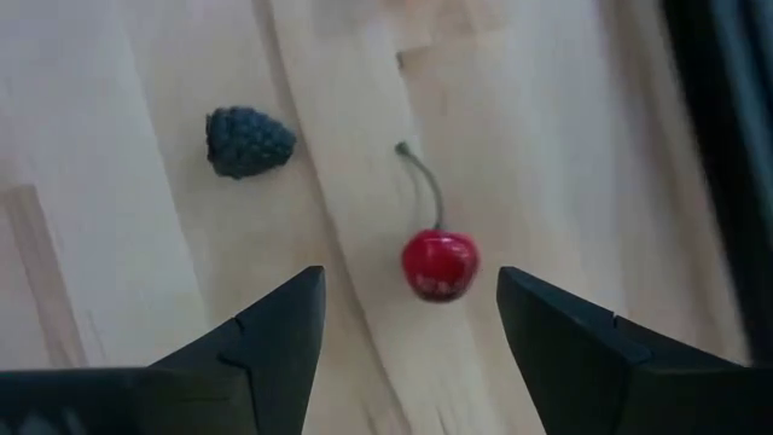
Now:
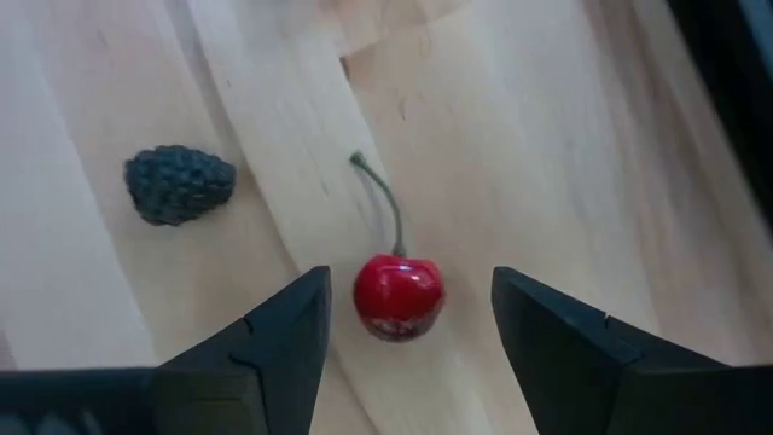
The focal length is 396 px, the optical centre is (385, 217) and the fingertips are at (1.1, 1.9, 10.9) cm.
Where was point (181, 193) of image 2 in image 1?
[253, 151]
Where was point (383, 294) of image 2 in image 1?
[427, 261]
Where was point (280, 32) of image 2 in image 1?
[346, 19]
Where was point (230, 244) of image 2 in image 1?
[279, 203]
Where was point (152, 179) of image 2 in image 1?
[232, 134]
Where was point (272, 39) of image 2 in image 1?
[339, 26]
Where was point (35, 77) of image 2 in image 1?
[116, 27]
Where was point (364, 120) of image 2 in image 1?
[411, 109]
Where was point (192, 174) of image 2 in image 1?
[264, 136]
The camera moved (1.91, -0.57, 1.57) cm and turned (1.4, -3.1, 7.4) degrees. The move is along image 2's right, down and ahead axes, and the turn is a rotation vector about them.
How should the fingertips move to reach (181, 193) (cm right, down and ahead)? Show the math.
Match in image 1: (253, 151)
Lens distortion: small
Corrected for the turn = (253, 151) rotated by (-1.4, 3.1, -7.4) degrees = (270, 178)
Disparity in x = 270 - 181 = 89 px
Pixels from centre = 270 - 385 = -115 px
Depth = (focal length * move right - pixels from centre * move ahead) / disparity = (396 * 1.91 - (-115) * 1.57) / 89 = (756.36 - (-180.55)) / 89 = 936.91 / 89 = 10.5 cm
Right of the camera = (x - centre x) * depth / focal length = (181 - 385) * 10.5 / 396 = -5.4 cm
Down from the camera = (y - centre y) * depth / focal length = (193 - 217) * 10.5 / 396 = -0.6 cm
Offset = (right, down, depth) - fingertips = (-5.4, -0.6, 10.5) - (1.1, 1.9, 10.9) = (-6.5, -2.5, -0.4) cm
Between the fingers? no
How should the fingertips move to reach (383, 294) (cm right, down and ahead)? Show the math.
Match in image 1: (427, 261)
Lens distortion: small
Corrected for the turn = (427, 261) rotated by (-1.4, 3.1, -7.4) degrees = (455, 264)
Disparity in x = 455 - 383 = 72 px
Pixels from centre = 455 - 385 = 70 px
Depth = (focal length * move right - pixels from centre * move ahead) / disparity = (396 * 1.91 - 70 * 1.57) / 72 = (756.36 - 109.9) / 72 = 646.46 / 72 = 9.0 cm
Right of the camera = (x - centre x) * depth / focal length = (383 - 385) * 9.0 / 396 = 0.0 cm
Down from the camera = (y - centre y) * depth / focal length = (294 - 217) * 9.0 / 396 = 1.8 cm
Offset = (right, down, depth) - fingertips = (0.0, 1.8, 9.0) - (1.1, 1.9, 10.9) = (-1.1, -0.1, -1.9) cm
Between the fingers? yes
